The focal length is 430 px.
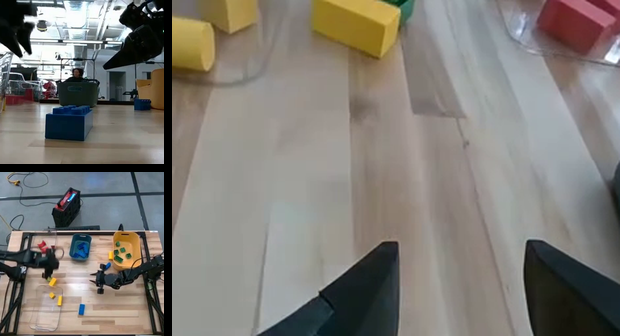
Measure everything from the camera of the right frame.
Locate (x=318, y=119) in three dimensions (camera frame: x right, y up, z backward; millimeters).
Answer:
(-49, 31, -280)

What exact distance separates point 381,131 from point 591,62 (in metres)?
0.236

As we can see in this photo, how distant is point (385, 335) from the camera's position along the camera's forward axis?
0.087 metres

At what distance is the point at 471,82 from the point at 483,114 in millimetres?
37

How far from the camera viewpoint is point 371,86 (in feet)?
1.025

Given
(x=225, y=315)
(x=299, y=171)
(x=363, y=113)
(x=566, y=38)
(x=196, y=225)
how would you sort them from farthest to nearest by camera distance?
(x=566, y=38) → (x=363, y=113) → (x=299, y=171) → (x=196, y=225) → (x=225, y=315)

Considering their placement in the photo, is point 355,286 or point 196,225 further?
point 196,225

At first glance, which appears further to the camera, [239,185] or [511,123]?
[511,123]

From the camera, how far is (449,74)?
341mm

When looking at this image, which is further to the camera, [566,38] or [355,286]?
[566,38]

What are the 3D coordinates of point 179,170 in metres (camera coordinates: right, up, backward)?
(-0.116, -0.001, -0.235)

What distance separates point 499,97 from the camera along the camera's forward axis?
13.08 inches

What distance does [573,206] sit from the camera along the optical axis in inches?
10.65

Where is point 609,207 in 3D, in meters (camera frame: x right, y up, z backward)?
(0.142, -0.027, -0.276)

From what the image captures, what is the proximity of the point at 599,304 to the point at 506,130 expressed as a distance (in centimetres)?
24.9

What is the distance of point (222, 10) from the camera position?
30.1 cm

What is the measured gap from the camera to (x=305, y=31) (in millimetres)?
341

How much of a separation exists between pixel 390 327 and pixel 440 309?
123 millimetres

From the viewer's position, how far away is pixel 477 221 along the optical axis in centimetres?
24.8

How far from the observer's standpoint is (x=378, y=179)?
256 mm

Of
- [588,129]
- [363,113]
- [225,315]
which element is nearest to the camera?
[225,315]

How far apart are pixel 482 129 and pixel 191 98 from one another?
191mm
